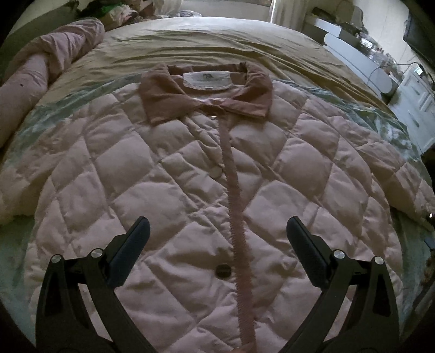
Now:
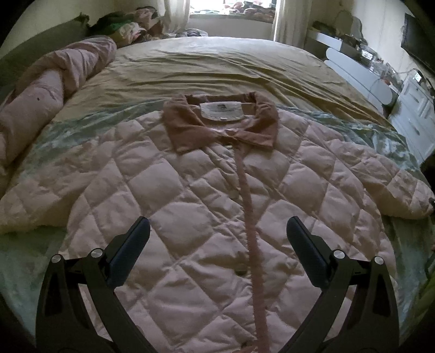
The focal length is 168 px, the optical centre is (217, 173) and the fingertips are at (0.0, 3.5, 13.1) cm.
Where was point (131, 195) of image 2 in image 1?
[96, 175]
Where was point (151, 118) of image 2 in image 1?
[127, 89]
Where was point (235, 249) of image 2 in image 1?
[214, 244]
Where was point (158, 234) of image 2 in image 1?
[121, 222]
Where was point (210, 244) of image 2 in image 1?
[182, 236]
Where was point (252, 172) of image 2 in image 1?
[240, 146]
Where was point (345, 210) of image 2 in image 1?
[352, 196]
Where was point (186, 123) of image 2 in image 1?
[165, 92]
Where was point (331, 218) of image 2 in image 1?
[337, 205]
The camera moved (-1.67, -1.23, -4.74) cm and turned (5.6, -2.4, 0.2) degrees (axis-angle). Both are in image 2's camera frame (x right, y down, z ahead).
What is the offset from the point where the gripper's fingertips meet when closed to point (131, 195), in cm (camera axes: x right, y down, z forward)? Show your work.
Match in image 1: (96, 175)
Lens distortion: too large to triangulate
Estimated depth ≈ 21.6 cm
Right of the camera ≈ -12.3 cm
Down from the camera ≈ 3.2 cm
Offset = (right, down, depth) - fingertips = (-12.3, 3.2, 21.6) - (0.0, 3.5, 13.1) = (-12.3, -0.3, 8.5) cm
Between the fingers? no
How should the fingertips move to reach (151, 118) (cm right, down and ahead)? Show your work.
Match in image 1: (127, 89)
Lens distortion: too large to triangulate
Estimated depth ≈ 31.0 cm
Right of the camera ≈ -13.4 cm
Down from the camera ≈ -11.2 cm
Offset = (right, down, depth) - fingertips = (-13.4, -11.2, 31.0) - (0.0, 3.5, 13.1) = (-13.4, -14.7, 17.9) cm
Between the fingers? no
